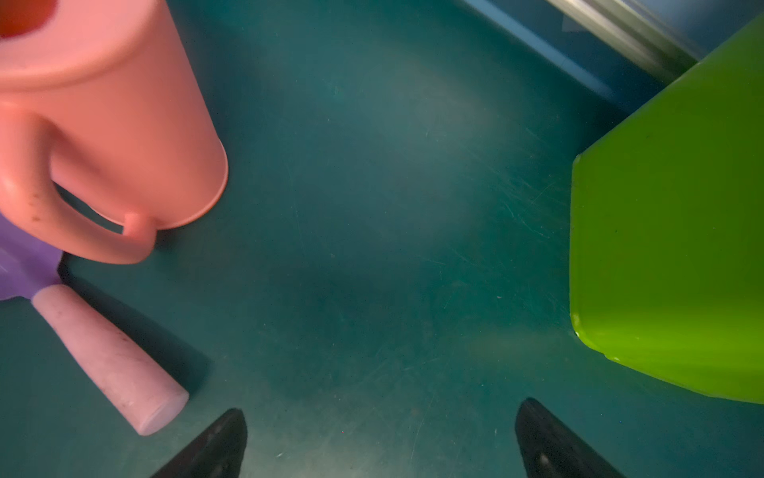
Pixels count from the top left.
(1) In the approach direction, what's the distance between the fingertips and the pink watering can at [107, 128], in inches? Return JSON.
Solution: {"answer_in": 2.5}
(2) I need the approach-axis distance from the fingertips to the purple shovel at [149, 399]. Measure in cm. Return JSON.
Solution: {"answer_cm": 3.6}
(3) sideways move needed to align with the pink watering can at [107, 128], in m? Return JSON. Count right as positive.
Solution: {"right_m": -0.110}
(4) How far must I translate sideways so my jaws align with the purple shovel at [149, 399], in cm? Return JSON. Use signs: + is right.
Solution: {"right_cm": -11.9}
